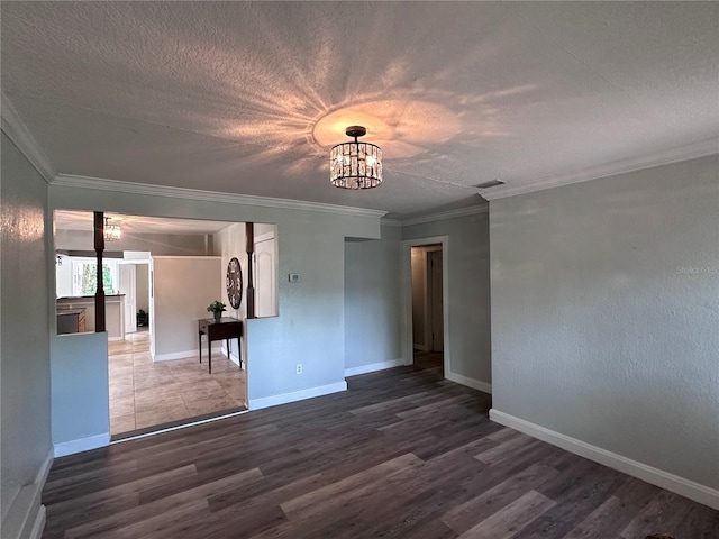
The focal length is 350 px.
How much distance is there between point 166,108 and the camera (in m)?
1.75

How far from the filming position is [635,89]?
1.63 m

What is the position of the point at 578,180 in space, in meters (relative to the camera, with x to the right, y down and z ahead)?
(1.88, -0.77, 2.97)

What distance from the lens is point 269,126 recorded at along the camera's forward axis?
197 centimetres

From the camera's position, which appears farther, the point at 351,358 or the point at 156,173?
the point at 351,358

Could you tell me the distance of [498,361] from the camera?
363cm

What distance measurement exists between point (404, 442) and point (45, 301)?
324cm

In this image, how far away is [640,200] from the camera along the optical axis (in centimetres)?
263

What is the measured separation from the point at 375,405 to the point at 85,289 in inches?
377

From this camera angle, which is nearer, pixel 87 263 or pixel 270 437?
pixel 270 437

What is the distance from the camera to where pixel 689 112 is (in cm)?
188

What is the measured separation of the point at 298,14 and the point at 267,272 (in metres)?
3.72

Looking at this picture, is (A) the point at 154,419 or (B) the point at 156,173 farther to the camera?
(A) the point at 154,419

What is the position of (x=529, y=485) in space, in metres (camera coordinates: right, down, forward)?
(1.24, 1.58, 2.53)

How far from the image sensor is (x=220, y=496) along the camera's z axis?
2412mm

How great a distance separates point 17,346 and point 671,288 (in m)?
4.31

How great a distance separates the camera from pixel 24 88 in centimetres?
154

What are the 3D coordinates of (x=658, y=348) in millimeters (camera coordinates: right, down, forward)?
(2204, 583, 2543)

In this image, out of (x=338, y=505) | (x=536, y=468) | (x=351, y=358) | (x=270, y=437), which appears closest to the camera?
(x=338, y=505)

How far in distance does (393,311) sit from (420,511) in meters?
3.60

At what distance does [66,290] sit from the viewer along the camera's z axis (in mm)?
9031

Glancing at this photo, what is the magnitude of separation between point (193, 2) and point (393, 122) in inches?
43.4

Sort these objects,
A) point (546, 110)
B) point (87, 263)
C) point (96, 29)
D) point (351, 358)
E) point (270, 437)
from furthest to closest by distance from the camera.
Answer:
point (87, 263), point (351, 358), point (270, 437), point (546, 110), point (96, 29)
